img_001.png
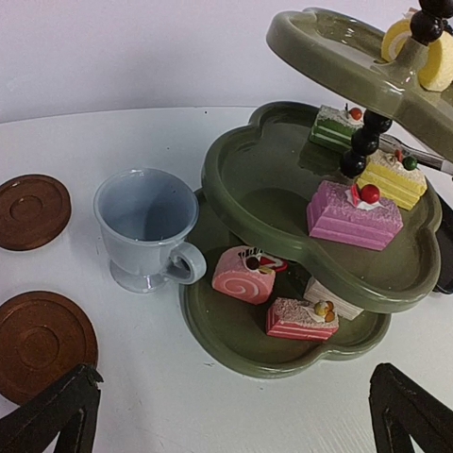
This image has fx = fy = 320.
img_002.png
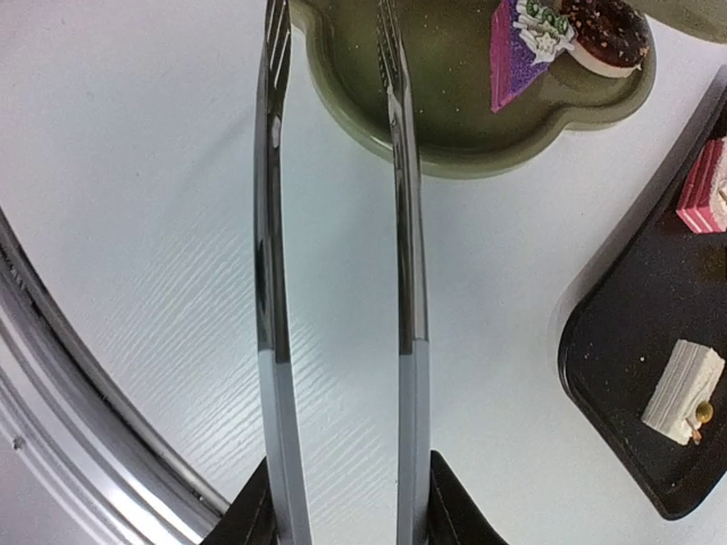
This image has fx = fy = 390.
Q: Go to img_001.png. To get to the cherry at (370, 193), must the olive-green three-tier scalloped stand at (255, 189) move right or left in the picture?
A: right
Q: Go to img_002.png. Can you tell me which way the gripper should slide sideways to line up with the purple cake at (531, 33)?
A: right
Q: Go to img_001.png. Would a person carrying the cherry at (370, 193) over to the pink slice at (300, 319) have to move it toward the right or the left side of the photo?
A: left
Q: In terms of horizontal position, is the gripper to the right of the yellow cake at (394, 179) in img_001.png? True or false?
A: False
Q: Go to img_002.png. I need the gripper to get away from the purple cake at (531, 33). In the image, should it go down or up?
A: down
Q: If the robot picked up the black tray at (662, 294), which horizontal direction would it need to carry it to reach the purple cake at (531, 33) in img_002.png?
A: left
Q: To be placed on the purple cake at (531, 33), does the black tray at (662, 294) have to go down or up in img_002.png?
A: up
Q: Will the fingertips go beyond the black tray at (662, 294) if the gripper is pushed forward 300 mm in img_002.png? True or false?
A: True
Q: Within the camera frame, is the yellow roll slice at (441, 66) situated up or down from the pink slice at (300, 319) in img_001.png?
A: up
